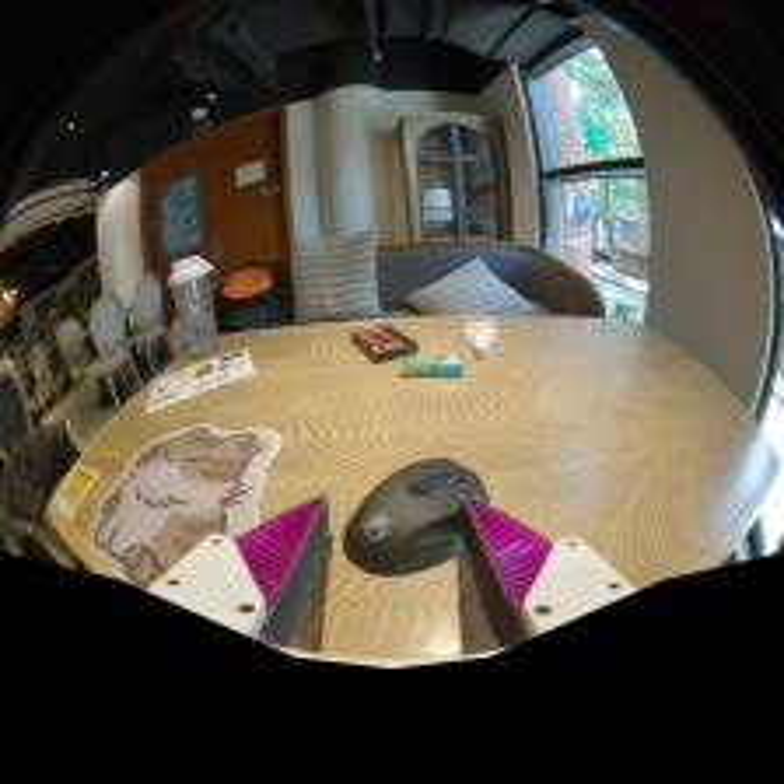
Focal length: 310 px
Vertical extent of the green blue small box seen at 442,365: 0.022 metres
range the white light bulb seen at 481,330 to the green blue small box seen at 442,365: 0.149 metres
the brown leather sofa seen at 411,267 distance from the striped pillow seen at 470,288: 0.328 metres
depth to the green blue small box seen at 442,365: 0.422 metres
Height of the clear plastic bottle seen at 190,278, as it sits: 0.205 metres
